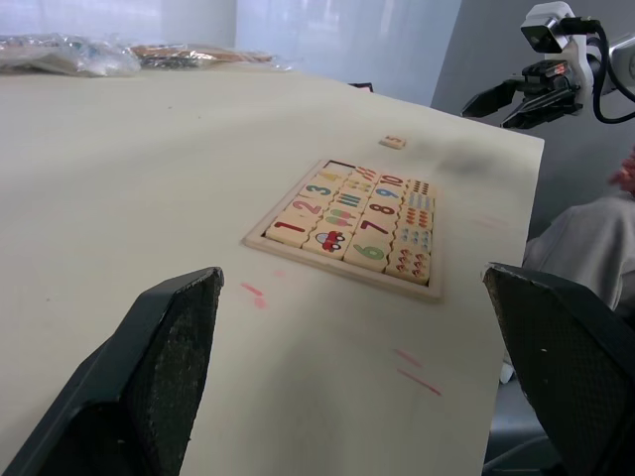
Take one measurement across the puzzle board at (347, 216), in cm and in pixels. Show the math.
True span ≈ 13.3 cm
Edges: (284, 197), (440, 245)
Span in the image = √((440 - 284)² + (245 - 197)²) = 163 px
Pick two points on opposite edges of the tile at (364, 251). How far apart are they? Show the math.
True span ≈ 2.8 cm
Edges: (348, 247), (386, 258)
Span in the image = √((386 - 348)² + (258 - 247)²) = 40 px
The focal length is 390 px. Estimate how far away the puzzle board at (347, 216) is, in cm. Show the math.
Depth = focal length · true span / span in the image = 390 · 13.3 / 163 = 31.8 cm
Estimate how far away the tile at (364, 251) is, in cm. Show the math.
Depth = focal length · true span / span in the image = 390 · 2.8 / 40 = 27.3 cm
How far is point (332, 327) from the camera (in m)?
0.21
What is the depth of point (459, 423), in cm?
17.4
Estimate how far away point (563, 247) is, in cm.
97.0
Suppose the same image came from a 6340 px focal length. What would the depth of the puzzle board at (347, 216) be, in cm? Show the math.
Depth = focal length · true span / span in the image = 6340 · 13.3 / 163 = 517.3 cm
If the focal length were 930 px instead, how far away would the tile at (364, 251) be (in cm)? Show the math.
Depth = focal length · true span / span in the image = 930 · 2.8 / 40 = 65.1 cm
